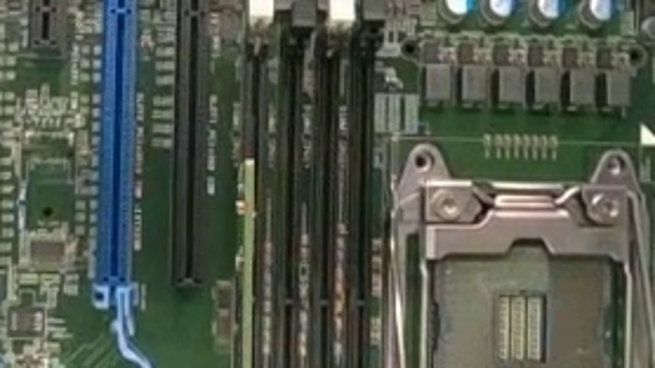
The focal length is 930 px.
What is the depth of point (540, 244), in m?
0.260
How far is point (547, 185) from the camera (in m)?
0.264
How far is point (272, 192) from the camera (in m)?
0.263
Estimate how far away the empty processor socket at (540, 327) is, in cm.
27.0
